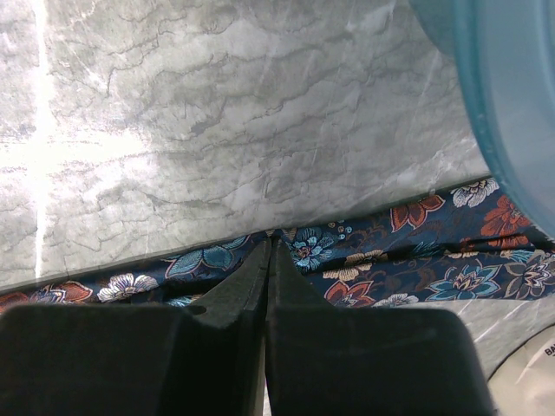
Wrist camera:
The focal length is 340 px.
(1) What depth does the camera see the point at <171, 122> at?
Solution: 113 millimeters
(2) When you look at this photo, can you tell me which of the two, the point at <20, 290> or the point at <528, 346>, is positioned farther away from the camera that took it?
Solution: the point at <528, 346>
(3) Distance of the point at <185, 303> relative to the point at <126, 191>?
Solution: 53 millimeters
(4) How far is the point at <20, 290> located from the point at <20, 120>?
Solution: 74 millimeters
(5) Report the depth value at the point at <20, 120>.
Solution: 103 millimeters
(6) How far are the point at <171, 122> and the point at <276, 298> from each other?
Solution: 69 millimeters
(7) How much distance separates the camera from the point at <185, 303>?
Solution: 144 millimeters
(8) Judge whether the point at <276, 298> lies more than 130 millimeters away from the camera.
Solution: nope
